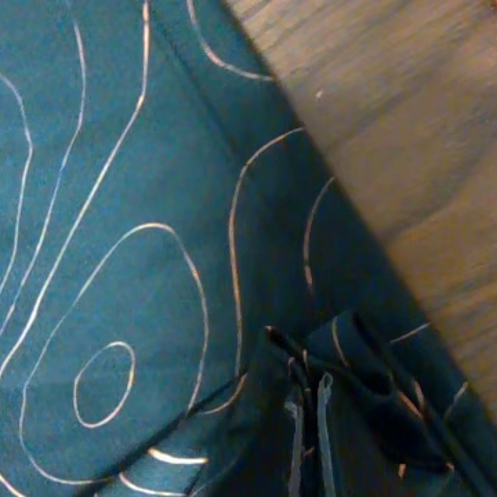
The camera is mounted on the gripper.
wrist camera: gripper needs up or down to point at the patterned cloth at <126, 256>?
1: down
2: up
2
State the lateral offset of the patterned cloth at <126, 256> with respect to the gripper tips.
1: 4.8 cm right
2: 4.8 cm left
2
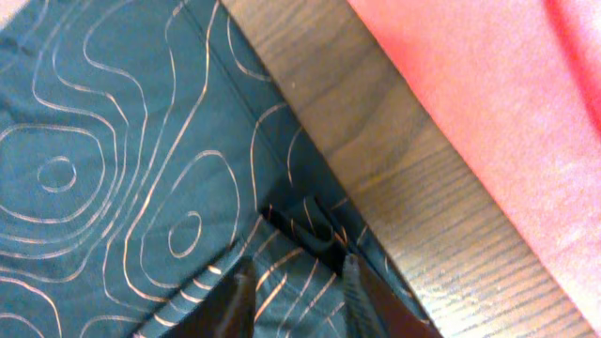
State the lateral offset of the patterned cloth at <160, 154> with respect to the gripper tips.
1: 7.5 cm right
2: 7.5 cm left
2
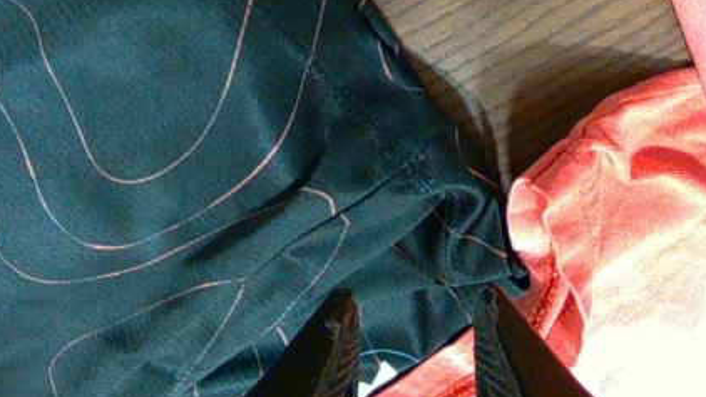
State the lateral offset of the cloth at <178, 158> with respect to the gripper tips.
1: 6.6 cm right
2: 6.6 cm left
2
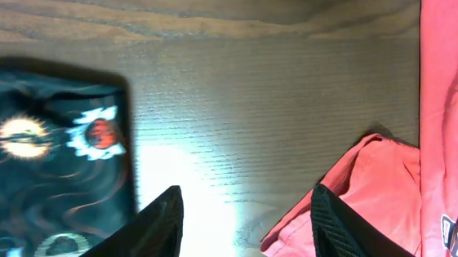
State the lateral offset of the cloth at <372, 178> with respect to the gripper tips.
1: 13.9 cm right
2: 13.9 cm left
1
